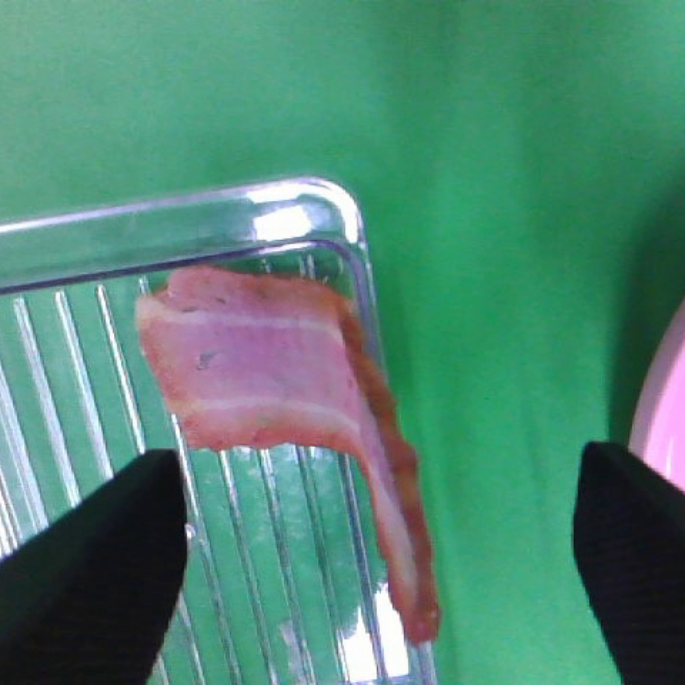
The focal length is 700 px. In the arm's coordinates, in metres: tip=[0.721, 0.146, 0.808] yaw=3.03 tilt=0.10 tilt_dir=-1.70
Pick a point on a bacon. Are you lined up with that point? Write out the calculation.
Bacon: pixel (267, 380)
Where the gripper would land: (373, 383)
Offset right in the picture: about -0.028 m
Offset up in the picture: about -0.005 m
Picture right, in the arm's axes = (cos(yaw), sin(yaw)) = (cos(3.03), sin(3.03)) = (-0.994, 0.111)
Picture up, in the arm's axes = (-sin(yaw), cos(yaw)) = (-0.111, -0.994)
Move = offset right * picture right + offset up * picture up = -0.028 * (-0.994, 0.111) + (-0.005) * (-0.111, -0.994) = (0.028, 0.002) m
New position = tip + move = (0.721, 0.146) + (0.028, 0.002) = (0.749, 0.148) m
Length of the move = sqrt(0.028^2 + 0.002^2) = 0.028 m
Lined up (within 0.02 m)? 0.028 >= 0.02, so no
